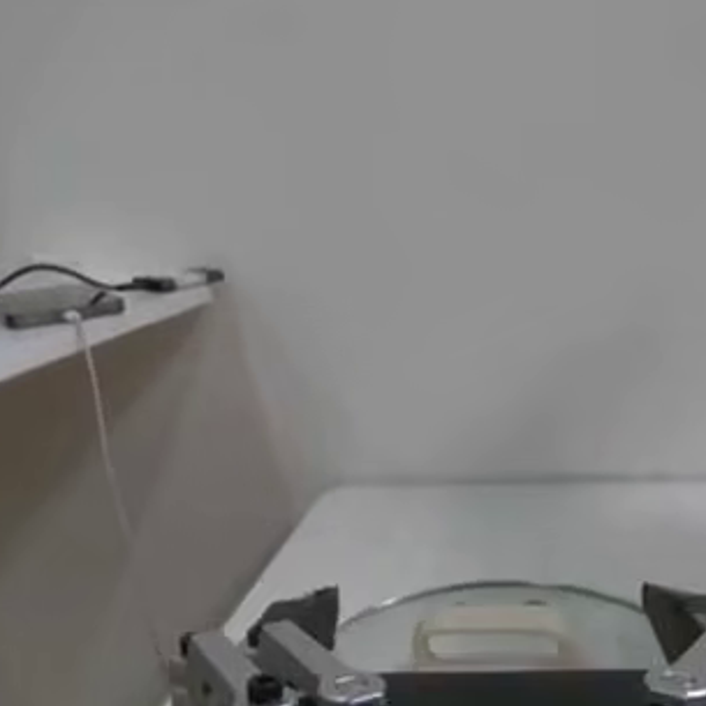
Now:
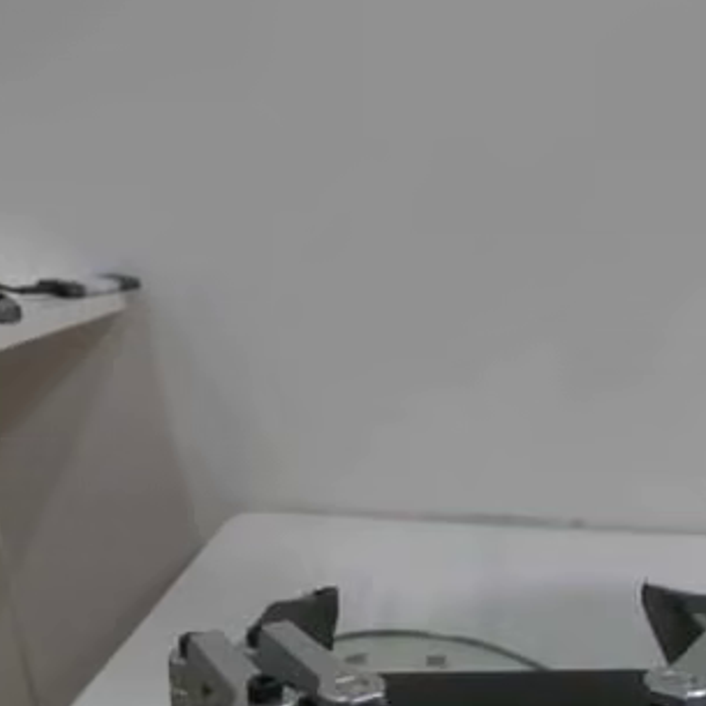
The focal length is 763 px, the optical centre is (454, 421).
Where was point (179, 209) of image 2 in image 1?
[256, 199]
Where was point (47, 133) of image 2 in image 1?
[131, 139]
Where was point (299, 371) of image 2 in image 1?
[380, 346]
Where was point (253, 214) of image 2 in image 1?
[326, 197]
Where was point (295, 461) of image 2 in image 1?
[381, 434]
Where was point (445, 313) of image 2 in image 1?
[518, 277]
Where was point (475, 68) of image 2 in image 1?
[531, 31]
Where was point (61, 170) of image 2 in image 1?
[145, 173]
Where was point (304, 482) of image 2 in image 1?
[392, 454]
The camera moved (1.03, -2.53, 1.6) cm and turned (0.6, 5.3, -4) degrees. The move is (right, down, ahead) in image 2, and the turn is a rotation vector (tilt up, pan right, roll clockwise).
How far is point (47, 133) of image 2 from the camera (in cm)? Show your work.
Match in image 1: (131, 139)
Lens distortion: small
Corrected for the turn = (131, 139) rotated by (-0.6, -5.3, 4) degrees = (67, 111)
Parallax in y = 111 - 133 = -22 px
Pixels from centre = 111 - 421 = -310 px
Depth = (focal length * move down - pixels from centre * move ahead) / parallax = (763 * (-2.53) - (-310) * 1.6) / (-22) = (-1930.39 - (-496)) / (-22) = -1434.39 / (-22) = 65.2 cm
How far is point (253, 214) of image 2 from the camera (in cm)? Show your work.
Match in image 1: (326, 197)
Lens distortion: small
Corrected for the turn = (326, 197) rotated by (-0.6, -5.3, 4) degrees = (269, 190)
Parallax in y = 190 - 214 = -24 px
Pixels from centre = 190 - 421 = -231 px
Depth = (focal length * move down - pixels from centre * move ahead) / parallax = (763 * (-2.53) - (-231) * 1.6) / (-24) = (-1930.39 - (-369.6)) / (-24) = -1560.79 / (-24) = 65.0 cm
